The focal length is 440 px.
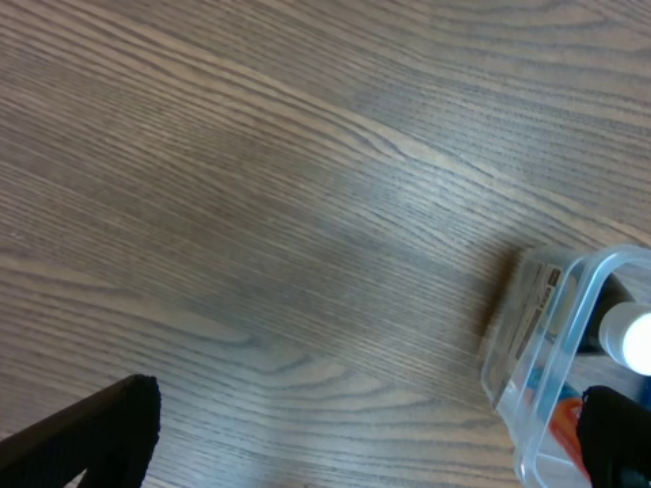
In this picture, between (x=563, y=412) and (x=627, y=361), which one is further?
(x=563, y=412)

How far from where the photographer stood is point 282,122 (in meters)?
0.28

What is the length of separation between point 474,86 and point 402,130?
56mm

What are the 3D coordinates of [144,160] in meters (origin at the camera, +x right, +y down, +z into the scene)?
(-0.113, -0.053, 0.290)

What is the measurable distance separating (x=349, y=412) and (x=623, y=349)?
18.4 cm

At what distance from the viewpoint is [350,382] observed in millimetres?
304

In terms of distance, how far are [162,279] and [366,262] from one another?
134 millimetres

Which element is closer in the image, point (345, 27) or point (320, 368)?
point (345, 27)

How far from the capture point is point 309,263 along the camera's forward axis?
0.29 meters

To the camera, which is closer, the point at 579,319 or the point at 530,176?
the point at 579,319

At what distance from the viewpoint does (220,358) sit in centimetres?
30.3

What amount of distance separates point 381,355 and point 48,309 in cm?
22.1

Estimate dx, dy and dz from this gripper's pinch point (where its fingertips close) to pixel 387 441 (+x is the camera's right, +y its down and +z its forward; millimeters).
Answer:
(36, 106, 213)

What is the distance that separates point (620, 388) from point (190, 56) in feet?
1.23

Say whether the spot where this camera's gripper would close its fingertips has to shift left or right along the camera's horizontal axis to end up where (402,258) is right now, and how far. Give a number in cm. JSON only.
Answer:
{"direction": "right", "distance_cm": 4.3}

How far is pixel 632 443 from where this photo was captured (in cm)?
7.2

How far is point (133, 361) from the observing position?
30.5 centimetres

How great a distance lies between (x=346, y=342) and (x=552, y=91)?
0.22 metres

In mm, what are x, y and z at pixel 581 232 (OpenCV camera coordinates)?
(177, -8, 289)

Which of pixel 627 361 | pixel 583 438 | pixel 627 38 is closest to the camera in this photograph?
pixel 583 438

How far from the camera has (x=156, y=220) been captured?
29.4cm

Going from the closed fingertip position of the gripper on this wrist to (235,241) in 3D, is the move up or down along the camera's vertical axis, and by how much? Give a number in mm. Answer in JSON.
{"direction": "up", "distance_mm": 35}

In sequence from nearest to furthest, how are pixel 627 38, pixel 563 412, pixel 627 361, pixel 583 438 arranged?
1. pixel 583 438
2. pixel 627 361
3. pixel 563 412
4. pixel 627 38

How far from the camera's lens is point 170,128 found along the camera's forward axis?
28.7 cm

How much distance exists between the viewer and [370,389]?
0.997 ft

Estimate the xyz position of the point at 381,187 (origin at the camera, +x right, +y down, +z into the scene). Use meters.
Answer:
(0.038, -0.037, 0.288)

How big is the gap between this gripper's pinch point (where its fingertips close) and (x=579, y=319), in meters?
0.15
